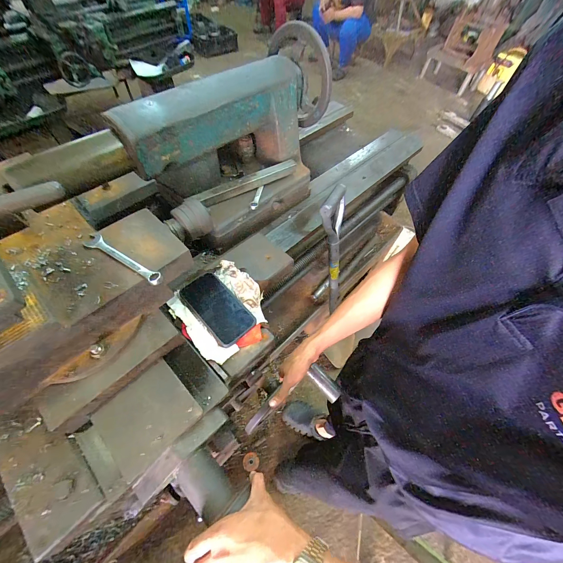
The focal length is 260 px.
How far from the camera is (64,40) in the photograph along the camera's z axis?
1486 millimetres

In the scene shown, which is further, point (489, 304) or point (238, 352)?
point (238, 352)

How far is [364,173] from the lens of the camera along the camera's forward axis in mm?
892

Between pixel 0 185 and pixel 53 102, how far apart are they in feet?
7.874

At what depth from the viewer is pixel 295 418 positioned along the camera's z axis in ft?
3.807

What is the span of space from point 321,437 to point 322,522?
0.286m

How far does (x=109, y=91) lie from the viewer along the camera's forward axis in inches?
79.19

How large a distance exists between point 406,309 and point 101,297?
17.42 inches

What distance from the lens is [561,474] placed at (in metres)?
0.195

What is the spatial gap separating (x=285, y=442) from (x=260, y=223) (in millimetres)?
971

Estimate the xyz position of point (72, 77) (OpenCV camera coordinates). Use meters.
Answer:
(-1.360, -1.325, 1.709)

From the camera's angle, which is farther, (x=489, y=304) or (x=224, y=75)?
(x=224, y=75)

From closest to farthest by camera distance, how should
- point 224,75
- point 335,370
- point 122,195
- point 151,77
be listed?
point 224,75 → point 122,195 → point 335,370 → point 151,77

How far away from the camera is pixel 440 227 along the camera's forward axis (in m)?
0.311

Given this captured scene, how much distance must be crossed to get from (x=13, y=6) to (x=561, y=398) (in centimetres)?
268.4

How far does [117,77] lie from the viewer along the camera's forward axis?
1951 millimetres

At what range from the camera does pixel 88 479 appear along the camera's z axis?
0.391m

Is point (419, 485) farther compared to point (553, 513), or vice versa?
point (419, 485)

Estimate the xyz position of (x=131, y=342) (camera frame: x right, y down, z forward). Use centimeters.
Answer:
(-24.8, 10.1, 43.4)

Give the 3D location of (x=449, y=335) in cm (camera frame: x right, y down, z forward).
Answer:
(18.6, 6.0, 29.2)

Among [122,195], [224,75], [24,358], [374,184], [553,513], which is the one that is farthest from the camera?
[374,184]

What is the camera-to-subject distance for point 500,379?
0.239 m

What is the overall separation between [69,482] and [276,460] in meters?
0.900
